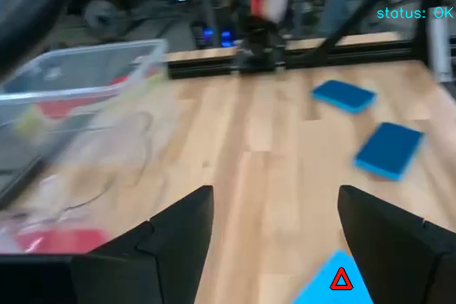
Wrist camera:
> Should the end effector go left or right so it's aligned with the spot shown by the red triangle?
right
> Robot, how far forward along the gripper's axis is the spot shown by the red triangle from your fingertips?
about 0.112 meters
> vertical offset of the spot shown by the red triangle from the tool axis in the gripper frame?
0.149 meters down
